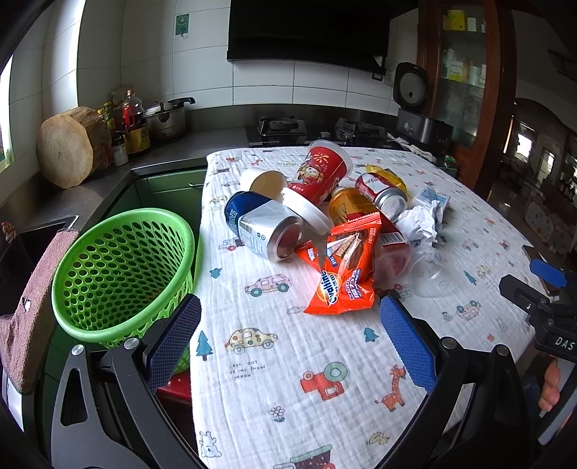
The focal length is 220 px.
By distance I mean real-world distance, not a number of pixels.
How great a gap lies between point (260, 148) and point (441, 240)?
0.59 m

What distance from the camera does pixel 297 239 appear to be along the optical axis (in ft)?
0.92

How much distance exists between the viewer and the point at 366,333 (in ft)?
0.68

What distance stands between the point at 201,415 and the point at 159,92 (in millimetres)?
1321

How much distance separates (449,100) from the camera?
966 millimetres

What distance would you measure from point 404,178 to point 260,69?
93.9 centimetres

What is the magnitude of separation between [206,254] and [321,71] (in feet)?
3.97

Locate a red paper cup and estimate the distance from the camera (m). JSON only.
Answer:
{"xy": [319, 177], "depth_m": 0.343}

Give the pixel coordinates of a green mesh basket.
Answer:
(122, 274)

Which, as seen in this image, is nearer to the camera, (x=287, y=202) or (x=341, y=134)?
(x=287, y=202)

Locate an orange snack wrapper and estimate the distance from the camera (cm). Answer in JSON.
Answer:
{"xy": [343, 277], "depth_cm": 20.5}

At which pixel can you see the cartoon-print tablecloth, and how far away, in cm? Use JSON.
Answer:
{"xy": [273, 360], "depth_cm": 18.3}

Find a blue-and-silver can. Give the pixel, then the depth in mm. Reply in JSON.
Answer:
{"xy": [263, 231], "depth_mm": 256}

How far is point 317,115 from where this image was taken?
1161 millimetres

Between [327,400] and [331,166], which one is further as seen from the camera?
[331,166]

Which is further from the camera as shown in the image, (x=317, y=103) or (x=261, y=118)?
(x=317, y=103)

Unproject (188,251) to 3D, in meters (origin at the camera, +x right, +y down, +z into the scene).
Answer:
(-0.135, 0.025, 0.271)

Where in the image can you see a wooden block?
(72, 145)

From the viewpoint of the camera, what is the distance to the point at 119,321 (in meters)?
0.35

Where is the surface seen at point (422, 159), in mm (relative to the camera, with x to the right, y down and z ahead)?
(532, -296, 753)

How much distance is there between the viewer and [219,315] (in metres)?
0.22

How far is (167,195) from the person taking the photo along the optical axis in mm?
716

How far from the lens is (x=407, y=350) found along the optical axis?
75mm
